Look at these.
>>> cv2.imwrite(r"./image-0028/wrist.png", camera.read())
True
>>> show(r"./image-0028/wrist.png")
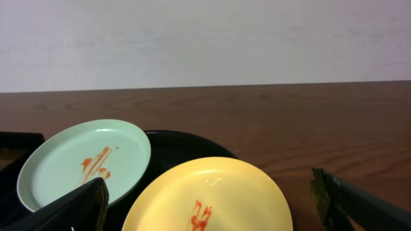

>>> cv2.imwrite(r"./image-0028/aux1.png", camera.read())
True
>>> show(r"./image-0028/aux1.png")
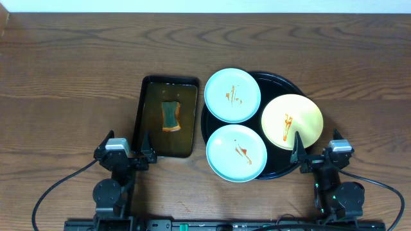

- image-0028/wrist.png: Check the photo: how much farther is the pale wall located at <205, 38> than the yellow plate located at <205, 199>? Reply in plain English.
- The depth gap between the yellow plate located at <205, 199> and the farther pale wall located at <205, 38> is 27.3 cm.
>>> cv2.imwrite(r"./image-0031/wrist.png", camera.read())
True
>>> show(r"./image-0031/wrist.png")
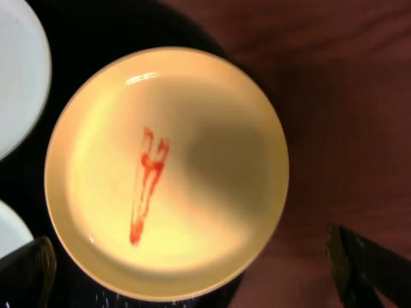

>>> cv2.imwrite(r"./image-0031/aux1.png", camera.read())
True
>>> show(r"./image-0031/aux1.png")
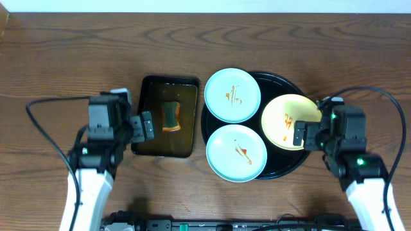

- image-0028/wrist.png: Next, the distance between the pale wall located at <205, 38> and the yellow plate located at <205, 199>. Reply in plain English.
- The Euclidean distance from the pale wall located at <205, 38> to the yellow plate located at <205, 199> measures 41.0 cm.
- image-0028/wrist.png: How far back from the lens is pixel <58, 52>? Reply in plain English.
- Pixel <58, 52> sits 57.8 cm from the camera.
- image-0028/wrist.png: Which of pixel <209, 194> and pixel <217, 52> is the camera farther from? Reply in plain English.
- Depth comparison of pixel <209, 194> and pixel <217, 52>: the farther is pixel <217, 52>.
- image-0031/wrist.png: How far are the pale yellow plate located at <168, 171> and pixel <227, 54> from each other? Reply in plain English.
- The vector from the pale yellow plate located at <168, 171> to pixel <227, 54> has a length of 12.2 cm.
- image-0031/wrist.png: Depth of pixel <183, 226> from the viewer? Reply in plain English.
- The z-distance from the camera to pixel <183, 226> is 21.4 cm.
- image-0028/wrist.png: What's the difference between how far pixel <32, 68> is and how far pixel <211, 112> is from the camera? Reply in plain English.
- Pixel <32, 68> is farther from the camera than pixel <211, 112> by 12.3 cm.
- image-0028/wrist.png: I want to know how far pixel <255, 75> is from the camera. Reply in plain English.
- Pixel <255, 75> appears at a camera distance of 59.1 cm.
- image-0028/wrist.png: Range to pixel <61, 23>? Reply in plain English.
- The distance from the camera to pixel <61, 23> is 53.8 cm.
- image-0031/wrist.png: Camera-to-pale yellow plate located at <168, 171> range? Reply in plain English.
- Looking through the camera, the pale yellow plate located at <168, 171> is about 22.0 cm away.
